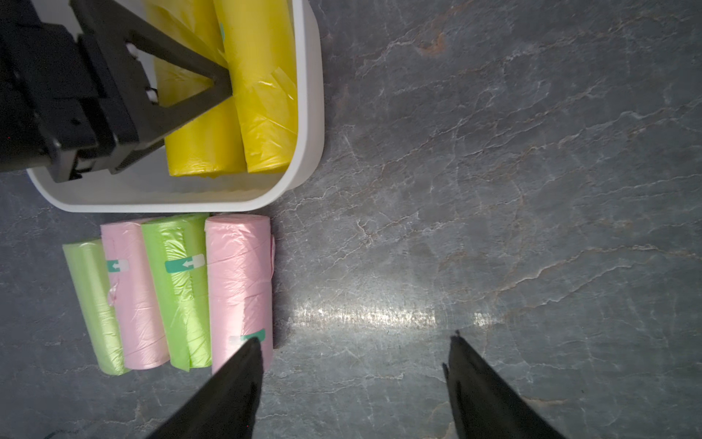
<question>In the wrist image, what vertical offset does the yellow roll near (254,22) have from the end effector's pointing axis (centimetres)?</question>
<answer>In the wrist camera image, the vertical offset of the yellow roll near (254,22) from the gripper's pointing line is 12.0 cm up.</answer>
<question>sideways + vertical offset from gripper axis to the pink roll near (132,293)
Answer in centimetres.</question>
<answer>Aligning the claw with the pink roll near (132,293) in the gripper's own frame takes 19.5 cm to the left and 6.8 cm down.</answer>
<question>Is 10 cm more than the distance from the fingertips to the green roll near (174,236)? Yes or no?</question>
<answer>no</answer>
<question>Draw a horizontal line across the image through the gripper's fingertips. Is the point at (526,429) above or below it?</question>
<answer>In the image, the point at (526,429) is below the gripper's fingertips.</answer>
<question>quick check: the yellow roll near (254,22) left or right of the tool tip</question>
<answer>The side of the gripper that the yellow roll near (254,22) is on is the left.</answer>
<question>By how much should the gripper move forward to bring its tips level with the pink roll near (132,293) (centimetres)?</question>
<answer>The remaining forward travel before the fingers are even with the pink roll near (132,293) is 10.2 cm.</answer>
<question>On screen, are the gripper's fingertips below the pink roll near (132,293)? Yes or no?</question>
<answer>Yes.</answer>
